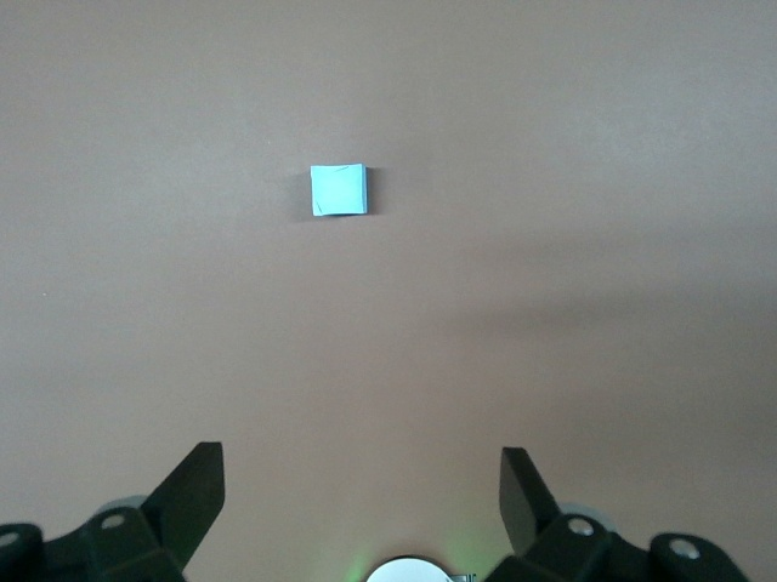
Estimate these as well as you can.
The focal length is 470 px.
1. In its own camera frame, must the tool tip rise or drop to point straight at the blue cube at pixel (x=336, y=189)?
up
2. From the wrist camera, does the blue cube at pixel (x=336, y=189) show up left or right of the gripper?
left
3. How far ahead of the fingertips is the blue cube at pixel (x=336, y=189), measured along the gripper's pointing direction (millimeters)?
approx. 415 mm
